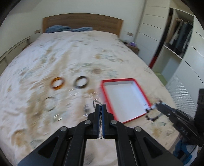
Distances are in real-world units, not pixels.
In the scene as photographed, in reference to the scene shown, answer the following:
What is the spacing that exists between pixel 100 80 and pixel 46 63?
410mm

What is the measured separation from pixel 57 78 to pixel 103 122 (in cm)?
37.8

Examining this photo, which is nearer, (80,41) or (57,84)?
(57,84)

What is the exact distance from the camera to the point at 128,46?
1.58 metres

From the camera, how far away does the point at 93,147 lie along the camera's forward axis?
0.19 metres

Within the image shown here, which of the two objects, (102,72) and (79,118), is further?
(102,72)

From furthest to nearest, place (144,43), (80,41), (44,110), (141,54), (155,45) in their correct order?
(141,54), (144,43), (155,45), (80,41), (44,110)

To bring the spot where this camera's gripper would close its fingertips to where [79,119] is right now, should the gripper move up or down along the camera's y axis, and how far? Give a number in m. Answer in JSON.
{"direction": "down", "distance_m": 0.086}

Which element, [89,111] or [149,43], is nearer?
[89,111]

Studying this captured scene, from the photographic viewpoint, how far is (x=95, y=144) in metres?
0.20

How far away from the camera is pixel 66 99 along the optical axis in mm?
310

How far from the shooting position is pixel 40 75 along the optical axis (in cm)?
35.0

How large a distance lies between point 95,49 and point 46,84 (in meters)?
0.57

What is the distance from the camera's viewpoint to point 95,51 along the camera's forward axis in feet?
2.25

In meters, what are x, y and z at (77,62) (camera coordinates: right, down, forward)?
(-0.162, -0.162, 0.502)

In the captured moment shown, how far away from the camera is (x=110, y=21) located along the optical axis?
131.1 centimetres

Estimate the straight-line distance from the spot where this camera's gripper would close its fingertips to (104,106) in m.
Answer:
0.02

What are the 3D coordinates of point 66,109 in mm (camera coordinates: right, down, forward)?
(-136, 92, 280)

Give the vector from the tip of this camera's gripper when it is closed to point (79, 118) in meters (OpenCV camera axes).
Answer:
(-0.076, 0.084, 0.130)

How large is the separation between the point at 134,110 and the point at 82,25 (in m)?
1.79

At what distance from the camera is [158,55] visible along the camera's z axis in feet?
3.96

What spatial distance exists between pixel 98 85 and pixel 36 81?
0.33 metres

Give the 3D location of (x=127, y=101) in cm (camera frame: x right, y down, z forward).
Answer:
(12.7, 7.3, 35.5)

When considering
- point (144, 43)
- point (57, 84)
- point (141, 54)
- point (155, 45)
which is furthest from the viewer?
point (141, 54)

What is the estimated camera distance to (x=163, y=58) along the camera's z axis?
47.59 inches

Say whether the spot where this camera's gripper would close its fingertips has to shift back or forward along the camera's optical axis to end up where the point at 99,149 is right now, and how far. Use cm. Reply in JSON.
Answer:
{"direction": "forward", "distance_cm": 6.4}

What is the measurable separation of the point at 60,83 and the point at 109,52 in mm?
559
